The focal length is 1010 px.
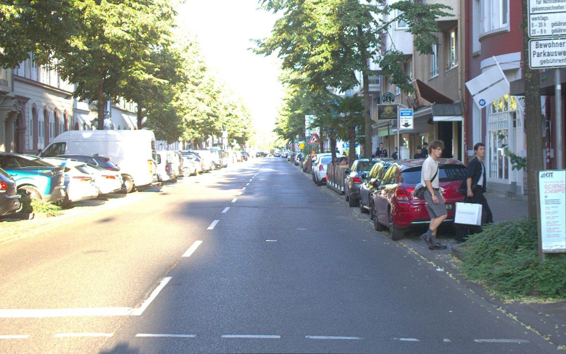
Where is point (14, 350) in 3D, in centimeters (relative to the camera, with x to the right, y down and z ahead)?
(-211, 139, 800)

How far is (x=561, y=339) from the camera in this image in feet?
28.5

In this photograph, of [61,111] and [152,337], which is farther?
[61,111]

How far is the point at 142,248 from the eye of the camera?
16927mm

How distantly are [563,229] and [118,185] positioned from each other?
26.6 m

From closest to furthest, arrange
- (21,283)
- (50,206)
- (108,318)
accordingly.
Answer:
(108,318) < (21,283) < (50,206)

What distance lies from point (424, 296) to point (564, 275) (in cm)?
156

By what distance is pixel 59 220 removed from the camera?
2447 cm

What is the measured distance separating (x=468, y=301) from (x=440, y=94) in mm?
32291

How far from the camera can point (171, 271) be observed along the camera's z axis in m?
13.3

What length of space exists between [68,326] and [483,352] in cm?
360

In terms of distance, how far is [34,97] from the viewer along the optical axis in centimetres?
4967

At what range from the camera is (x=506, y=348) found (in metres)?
8.35

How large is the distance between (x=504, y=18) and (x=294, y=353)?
2485cm

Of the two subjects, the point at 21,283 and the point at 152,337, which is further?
the point at 21,283

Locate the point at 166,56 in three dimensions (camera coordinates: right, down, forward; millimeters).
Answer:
(-5458, -5499, 47984)

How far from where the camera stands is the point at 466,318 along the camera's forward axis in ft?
32.6

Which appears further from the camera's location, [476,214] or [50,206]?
[50,206]

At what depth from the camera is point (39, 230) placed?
21580 millimetres

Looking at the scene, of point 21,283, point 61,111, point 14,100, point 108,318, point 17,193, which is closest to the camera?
point 108,318

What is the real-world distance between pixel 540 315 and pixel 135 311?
401 centimetres

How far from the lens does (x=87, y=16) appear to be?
25810 millimetres

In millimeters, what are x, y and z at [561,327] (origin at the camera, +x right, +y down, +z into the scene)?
(2575, 1406, 9266)
